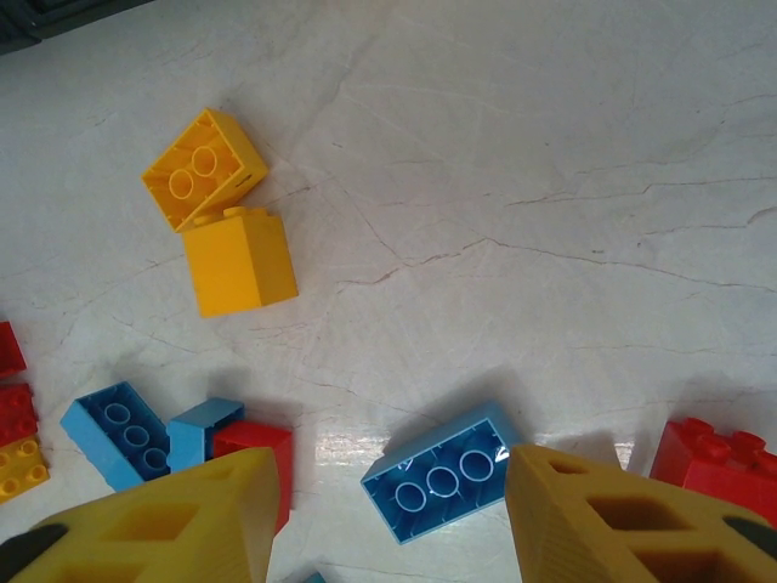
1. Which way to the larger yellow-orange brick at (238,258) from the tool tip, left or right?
left
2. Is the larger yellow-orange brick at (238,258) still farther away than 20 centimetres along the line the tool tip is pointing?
no
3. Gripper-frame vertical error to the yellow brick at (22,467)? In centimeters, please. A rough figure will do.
down: 15 centimetres
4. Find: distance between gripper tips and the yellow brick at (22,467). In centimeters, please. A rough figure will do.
roughly 30 centimetres
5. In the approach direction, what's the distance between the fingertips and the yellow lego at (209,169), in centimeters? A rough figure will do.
roughly 14 centimetres
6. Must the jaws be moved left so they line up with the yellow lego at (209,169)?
yes
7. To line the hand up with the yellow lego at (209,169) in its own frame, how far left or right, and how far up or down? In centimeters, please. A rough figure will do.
left: 8 centimetres, up: 3 centimetres
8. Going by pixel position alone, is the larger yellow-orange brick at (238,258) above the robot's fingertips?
yes
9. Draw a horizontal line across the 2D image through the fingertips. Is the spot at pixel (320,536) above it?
no
